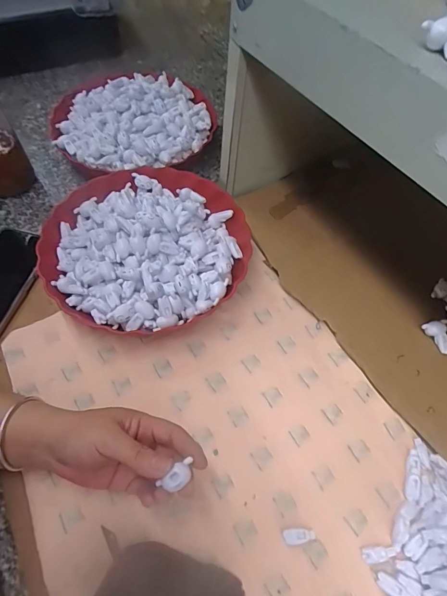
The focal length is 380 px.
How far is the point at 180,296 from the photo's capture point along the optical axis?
1.356 feet

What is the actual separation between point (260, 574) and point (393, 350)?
261 millimetres

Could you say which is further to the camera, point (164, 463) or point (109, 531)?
point (109, 531)

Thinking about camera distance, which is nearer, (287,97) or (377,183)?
(287,97)

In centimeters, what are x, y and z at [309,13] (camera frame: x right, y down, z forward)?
(6.4, -21.2, 28.1)

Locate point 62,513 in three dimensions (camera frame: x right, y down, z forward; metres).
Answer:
(-0.143, 0.191, 0.337)

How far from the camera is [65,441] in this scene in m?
0.30

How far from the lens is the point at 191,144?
1.771 ft

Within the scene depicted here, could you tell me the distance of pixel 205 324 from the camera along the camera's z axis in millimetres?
442

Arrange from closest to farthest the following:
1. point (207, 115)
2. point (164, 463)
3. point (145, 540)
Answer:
point (164, 463) < point (145, 540) < point (207, 115)

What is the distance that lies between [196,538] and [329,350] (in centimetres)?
23.3

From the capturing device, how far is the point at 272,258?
1.585 ft

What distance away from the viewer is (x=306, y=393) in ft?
1.34

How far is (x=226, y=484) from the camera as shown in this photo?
359mm

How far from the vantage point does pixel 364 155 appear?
0.56 metres

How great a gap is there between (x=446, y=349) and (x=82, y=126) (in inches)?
21.76

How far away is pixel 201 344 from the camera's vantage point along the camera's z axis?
430mm

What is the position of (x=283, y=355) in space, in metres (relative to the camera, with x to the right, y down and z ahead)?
(0.069, 0.065, 0.430)

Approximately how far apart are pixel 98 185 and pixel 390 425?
17.13 inches

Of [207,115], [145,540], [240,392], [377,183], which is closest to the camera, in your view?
[145,540]

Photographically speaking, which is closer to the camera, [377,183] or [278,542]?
[278,542]

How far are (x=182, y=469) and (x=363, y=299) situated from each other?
0.30 meters

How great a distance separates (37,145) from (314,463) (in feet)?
1.91
